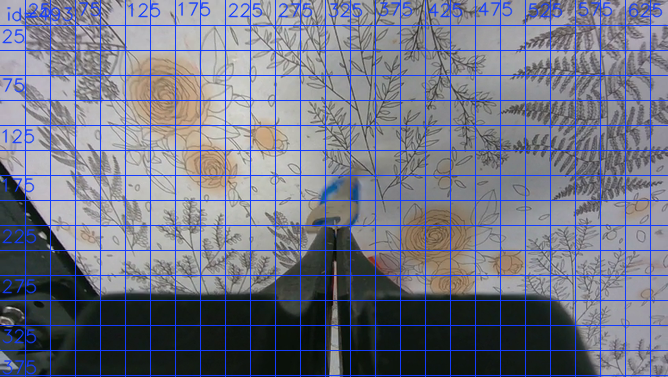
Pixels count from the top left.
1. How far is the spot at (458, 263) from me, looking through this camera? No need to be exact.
22 centimetres
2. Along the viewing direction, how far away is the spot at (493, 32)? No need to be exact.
16 centimetres
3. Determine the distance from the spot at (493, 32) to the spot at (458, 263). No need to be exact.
14 centimetres
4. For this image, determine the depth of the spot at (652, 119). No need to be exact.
18 centimetres
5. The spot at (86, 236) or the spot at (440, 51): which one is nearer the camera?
the spot at (440, 51)
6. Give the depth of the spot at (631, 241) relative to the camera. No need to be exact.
22 centimetres
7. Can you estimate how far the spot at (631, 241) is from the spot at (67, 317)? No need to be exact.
38 centimetres
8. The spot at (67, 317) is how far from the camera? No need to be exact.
23 centimetres
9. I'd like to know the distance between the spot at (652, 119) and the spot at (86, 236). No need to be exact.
34 centimetres
